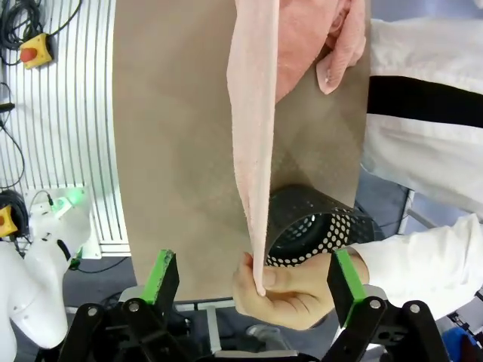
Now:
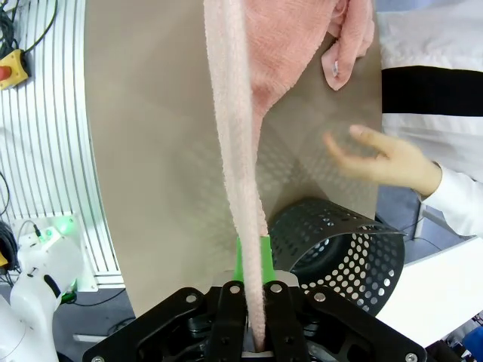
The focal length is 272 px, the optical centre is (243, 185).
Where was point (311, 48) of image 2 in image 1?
[307, 58]
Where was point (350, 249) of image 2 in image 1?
[329, 231]
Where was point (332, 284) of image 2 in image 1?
[311, 261]
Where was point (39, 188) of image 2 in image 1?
[54, 161]
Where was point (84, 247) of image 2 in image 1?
[92, 217]
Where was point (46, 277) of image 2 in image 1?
[59, 241]
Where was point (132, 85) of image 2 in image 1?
[152, 77]
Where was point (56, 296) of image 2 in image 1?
[67, 259]
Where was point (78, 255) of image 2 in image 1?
[86, 224]
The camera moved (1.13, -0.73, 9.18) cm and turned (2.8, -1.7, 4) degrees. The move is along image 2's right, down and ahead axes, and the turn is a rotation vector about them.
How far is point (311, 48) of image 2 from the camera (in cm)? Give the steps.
Match in image 1: (307, 58)
Lens distortion: too large to triangulate
Estimated depth ≈ 40.8 cm
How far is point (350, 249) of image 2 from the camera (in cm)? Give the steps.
Match in image 1: (329, 231)
Lens distortion: too large to triangulate
Estimated depth ≈ 57.3 cm
